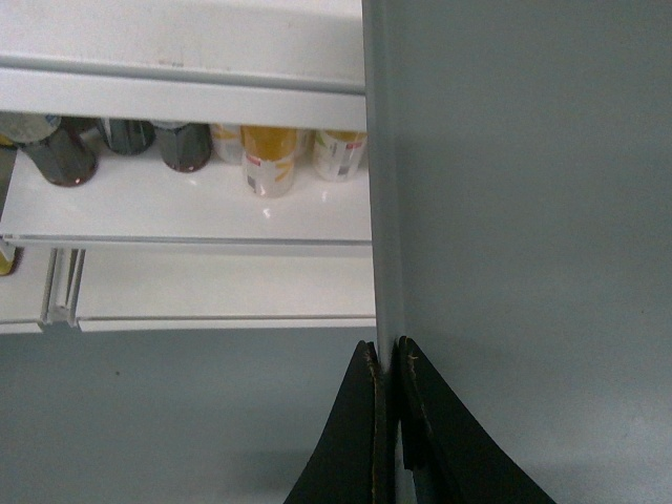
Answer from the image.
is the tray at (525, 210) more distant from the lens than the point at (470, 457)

yes

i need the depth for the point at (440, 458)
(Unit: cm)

6.8 centimeters

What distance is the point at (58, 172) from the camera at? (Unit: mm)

485 millimeters

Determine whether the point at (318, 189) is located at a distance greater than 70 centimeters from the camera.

no

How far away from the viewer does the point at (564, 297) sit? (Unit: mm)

114 millimeters

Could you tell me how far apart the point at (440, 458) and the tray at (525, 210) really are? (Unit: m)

0.077 meters

